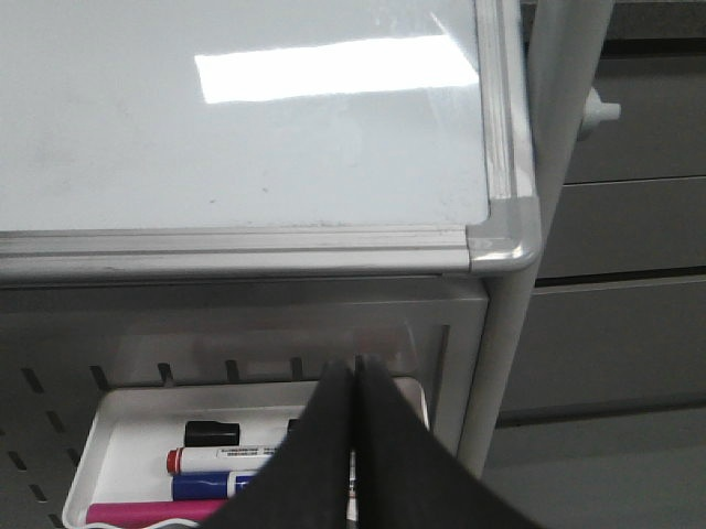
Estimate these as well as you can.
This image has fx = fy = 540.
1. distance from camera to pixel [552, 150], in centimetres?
23.2 centimetres.
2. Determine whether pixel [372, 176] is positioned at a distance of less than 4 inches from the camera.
No.
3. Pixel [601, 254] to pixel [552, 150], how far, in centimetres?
51.1 centimetres.
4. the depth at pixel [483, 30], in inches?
9.6 inches.
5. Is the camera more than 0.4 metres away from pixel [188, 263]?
No.
